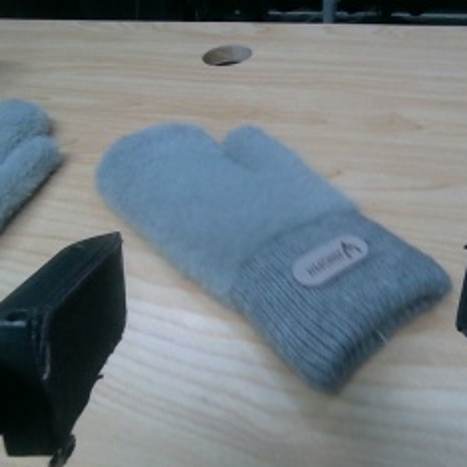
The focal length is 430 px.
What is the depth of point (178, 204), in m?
0.226
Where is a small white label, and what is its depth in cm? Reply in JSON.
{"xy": [338, 254], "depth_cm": 18.5}
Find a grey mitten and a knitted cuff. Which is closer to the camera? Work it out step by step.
Grey mitten: at (244, 218), depth ≈ 20.5 cm
Knitted cuff: at (336, 282), depth ≈ 17.6 cm
Compare the depths: 17.6 < 20.5
Answer: knitted cuff
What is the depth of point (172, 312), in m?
0.216
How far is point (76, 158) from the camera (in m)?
0.323
